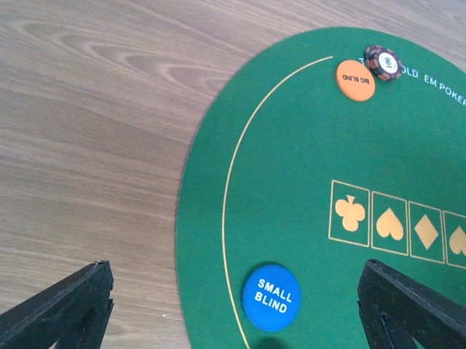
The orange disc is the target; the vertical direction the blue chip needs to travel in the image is up.
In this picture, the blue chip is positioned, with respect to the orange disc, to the left.
